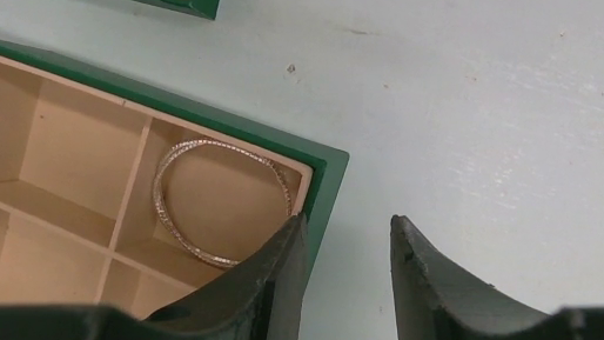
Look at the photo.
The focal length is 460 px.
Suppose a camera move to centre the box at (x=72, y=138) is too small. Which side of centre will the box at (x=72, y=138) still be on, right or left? left
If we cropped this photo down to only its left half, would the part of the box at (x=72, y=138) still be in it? yes
